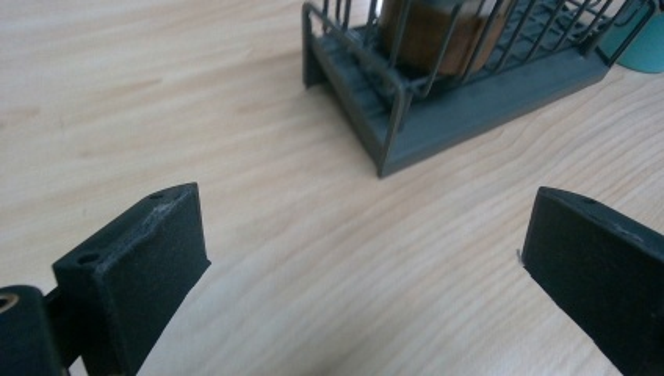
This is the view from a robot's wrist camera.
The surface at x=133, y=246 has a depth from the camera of 6.2 centimetres.
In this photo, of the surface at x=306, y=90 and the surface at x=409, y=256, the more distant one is the surface at x=306, y=90.
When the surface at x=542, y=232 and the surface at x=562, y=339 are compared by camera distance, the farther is the surface at x=562, y=339.
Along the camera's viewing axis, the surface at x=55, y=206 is 16.9 centimetres out.
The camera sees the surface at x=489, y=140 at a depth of 22.6 centimetres.
